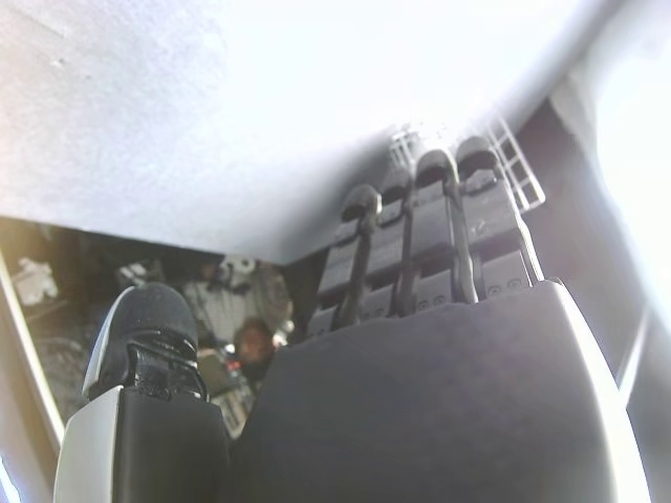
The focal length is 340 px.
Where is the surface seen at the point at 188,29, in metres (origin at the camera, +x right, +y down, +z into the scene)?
(-0.094, -0.131, 0.188)

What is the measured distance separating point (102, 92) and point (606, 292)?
739mm

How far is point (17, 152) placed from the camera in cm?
20.7

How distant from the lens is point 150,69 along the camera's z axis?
0.202m

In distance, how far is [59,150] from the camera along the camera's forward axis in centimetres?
22.3

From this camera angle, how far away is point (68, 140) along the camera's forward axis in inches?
8.69

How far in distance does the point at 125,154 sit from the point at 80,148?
0.098ft

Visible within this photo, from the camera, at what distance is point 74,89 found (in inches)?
7.43

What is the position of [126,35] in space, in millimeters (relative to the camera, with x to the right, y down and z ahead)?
(-119, -119, 173)

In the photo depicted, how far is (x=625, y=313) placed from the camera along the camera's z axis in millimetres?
592

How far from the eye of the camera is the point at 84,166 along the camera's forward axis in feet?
0.813

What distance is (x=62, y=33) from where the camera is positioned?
15.6cm

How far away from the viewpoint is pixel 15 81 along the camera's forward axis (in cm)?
16.6

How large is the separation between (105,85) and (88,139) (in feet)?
0.163

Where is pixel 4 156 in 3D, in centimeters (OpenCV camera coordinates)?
(-21.7, -6.8, 20.4)
